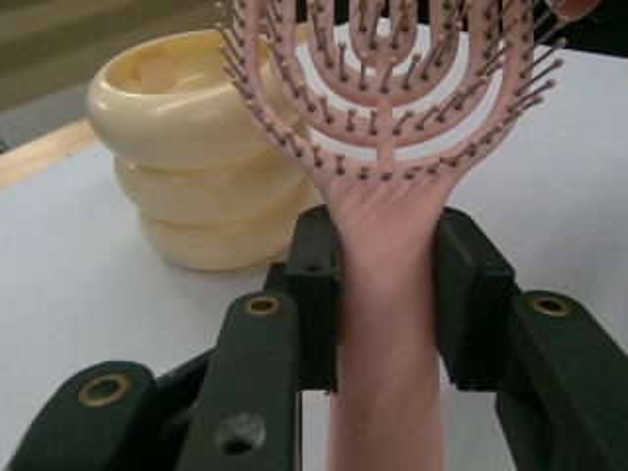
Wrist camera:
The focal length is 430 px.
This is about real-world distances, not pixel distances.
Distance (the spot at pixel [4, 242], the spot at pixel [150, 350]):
14cm
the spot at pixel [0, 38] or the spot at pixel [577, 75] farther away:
The spot at pixel [0, 38]
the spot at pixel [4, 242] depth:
28cm
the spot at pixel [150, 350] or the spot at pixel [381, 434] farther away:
The spot at pixel [150, 350]
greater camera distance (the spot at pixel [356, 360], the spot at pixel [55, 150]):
The spot at pixel [55, 150]
